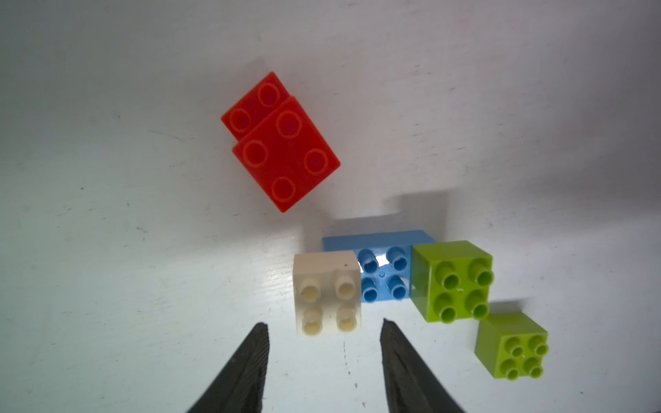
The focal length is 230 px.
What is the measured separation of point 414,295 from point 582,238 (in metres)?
0.126

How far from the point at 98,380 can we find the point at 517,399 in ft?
1.005

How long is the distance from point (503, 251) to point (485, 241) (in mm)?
15

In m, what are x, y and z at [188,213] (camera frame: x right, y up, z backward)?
(-0.079, -0.005, -0.132)

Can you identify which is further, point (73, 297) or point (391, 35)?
point (73, 297)

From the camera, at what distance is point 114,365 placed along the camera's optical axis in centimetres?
15.1

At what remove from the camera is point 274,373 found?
16.1cm

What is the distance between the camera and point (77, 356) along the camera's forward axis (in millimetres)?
147

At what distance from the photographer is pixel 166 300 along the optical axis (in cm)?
14.3

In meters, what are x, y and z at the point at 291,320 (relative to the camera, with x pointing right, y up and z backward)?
(-0.023, -0.073, -0.153)

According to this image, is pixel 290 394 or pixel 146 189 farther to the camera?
pixel 290 394

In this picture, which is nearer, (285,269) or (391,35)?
(391,35)

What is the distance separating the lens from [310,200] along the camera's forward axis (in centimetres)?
13.5

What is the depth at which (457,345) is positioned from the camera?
0.168m

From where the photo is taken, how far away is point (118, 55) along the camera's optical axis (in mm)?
113

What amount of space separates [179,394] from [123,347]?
0.048m

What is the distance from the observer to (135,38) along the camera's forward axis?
0.368 feet

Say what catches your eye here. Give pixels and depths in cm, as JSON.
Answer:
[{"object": "cream brick", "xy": [327, 292], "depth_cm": 10.5}, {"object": "blue brick", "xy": [382, 275], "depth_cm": 12.9}, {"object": "green brick", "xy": [452, 281], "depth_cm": 11.1}]
